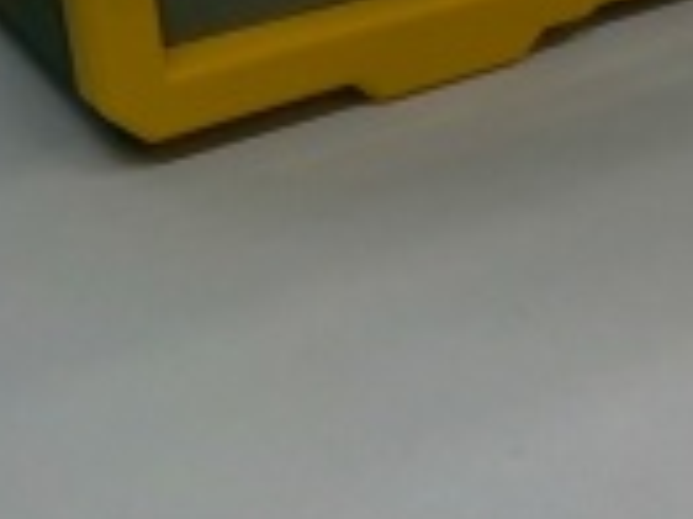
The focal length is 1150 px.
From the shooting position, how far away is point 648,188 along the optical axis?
0.284m

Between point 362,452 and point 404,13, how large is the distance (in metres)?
0.143

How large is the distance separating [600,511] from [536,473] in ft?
0.045

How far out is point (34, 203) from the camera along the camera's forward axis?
283mm

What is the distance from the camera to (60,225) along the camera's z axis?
27.6 centimetres

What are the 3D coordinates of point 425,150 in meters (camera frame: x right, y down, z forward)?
(0.021, -0.027, 0.301)

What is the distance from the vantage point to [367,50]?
31.0cm

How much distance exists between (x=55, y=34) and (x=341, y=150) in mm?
78

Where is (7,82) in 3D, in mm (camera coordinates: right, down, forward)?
(-94, -49, 336)

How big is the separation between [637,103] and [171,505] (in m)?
0.185

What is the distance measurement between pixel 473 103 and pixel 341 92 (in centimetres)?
3.7

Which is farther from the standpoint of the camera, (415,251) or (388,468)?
(415,251)

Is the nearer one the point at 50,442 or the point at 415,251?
the point at 50,442

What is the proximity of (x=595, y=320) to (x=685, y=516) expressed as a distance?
0.056 m

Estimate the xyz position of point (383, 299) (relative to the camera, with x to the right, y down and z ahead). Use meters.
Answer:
(0.008, 0.009, 0.249)

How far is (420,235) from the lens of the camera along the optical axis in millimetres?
269

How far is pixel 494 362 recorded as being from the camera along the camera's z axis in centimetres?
23.1

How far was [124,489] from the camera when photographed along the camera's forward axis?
20.4cm

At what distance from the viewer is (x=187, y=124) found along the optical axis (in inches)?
11.47

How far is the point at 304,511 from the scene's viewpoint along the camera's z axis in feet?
0.652
